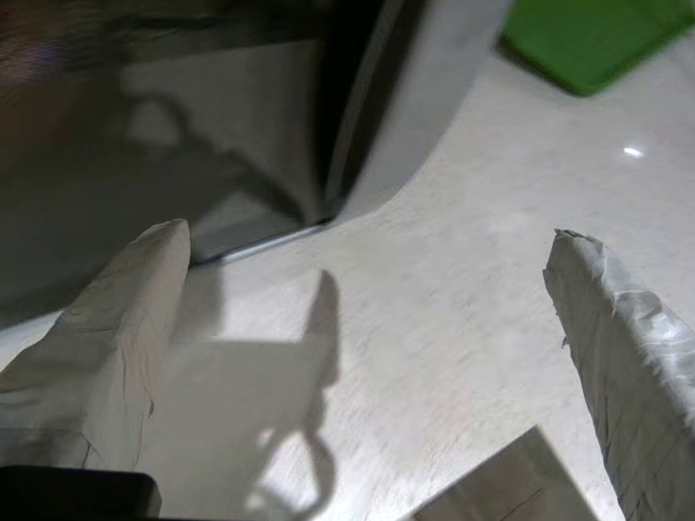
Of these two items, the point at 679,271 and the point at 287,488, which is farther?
the point at 679,271

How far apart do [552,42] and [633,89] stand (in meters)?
0.084

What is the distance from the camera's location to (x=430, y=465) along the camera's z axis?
1.002 ft

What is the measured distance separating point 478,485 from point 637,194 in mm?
269

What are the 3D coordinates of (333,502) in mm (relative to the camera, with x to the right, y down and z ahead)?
(-9, 139, 286)

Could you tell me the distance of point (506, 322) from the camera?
1.147 feet

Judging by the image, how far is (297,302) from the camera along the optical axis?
1.062 ft

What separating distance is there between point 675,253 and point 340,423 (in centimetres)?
30.1

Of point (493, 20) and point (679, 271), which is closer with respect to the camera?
point (493, 20)

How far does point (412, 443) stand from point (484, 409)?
0.177 ft

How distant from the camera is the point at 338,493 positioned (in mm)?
289

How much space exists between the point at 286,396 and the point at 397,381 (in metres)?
0.070

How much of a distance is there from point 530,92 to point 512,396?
0.256 meters

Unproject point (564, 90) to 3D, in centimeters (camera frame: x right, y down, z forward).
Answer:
(18.6, -14.7, 44.3)

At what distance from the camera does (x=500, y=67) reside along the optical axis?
437 millimetres

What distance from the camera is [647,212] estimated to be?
0.414 m

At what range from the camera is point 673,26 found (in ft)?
1.635

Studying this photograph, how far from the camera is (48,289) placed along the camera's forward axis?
255mm

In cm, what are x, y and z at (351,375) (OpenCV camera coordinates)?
(0.2, 7.2, 31.5)

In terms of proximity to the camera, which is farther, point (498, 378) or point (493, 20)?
point (498, 378)

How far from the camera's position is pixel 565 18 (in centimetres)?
47.2
